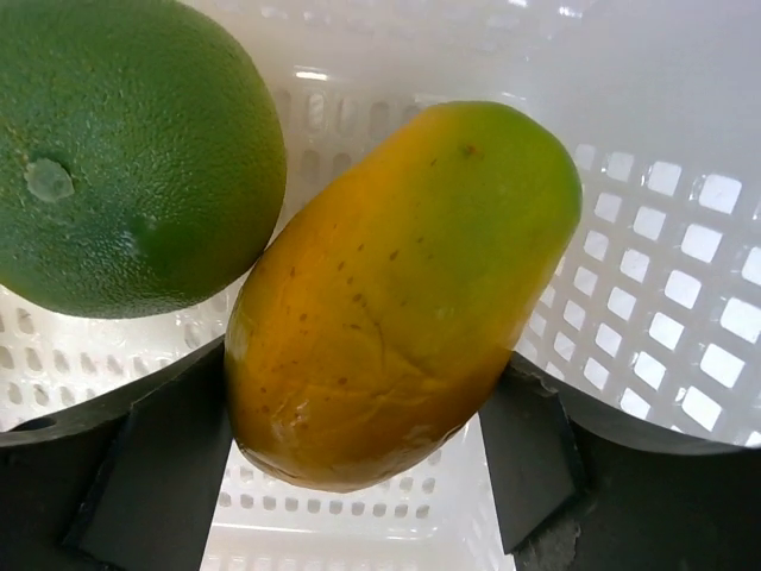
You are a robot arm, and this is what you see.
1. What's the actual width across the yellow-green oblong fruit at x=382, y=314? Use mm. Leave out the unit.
56
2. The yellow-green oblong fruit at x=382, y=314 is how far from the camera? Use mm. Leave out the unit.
86
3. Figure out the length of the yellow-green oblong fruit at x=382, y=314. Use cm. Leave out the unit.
9.3
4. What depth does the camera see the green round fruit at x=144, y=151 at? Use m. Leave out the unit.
0.084
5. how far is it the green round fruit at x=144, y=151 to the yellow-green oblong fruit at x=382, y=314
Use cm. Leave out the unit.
5.2
